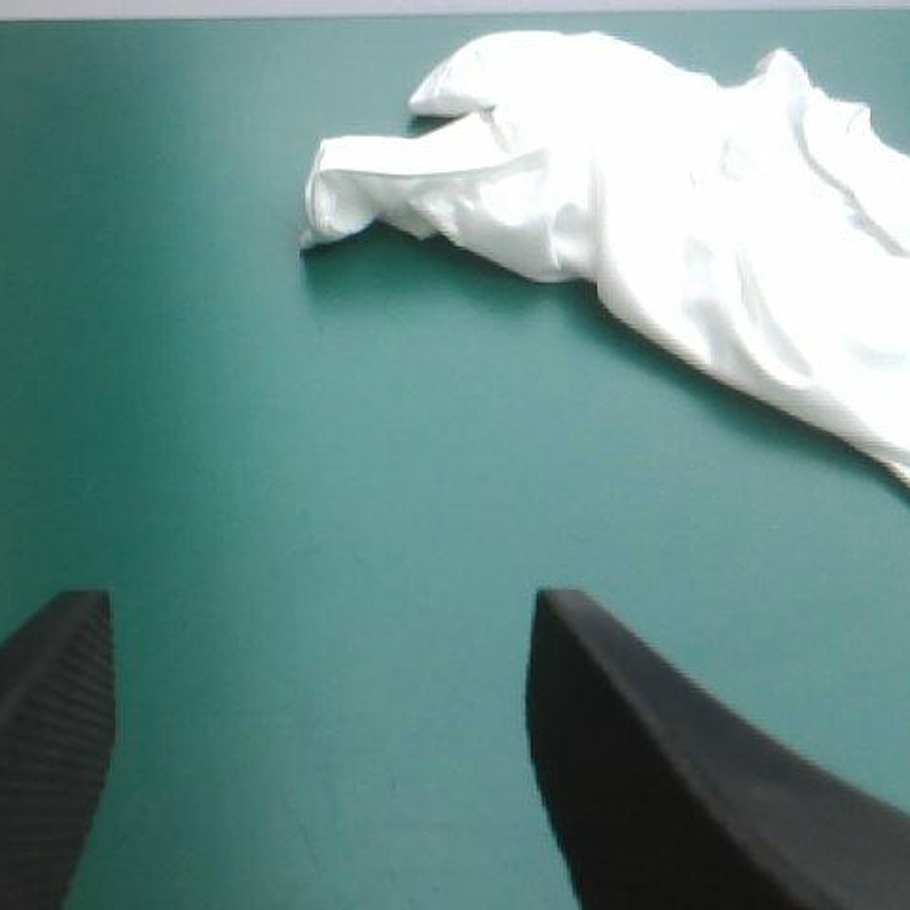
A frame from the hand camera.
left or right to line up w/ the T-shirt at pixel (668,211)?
right

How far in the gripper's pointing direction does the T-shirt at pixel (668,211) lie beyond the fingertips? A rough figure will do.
0.38 m

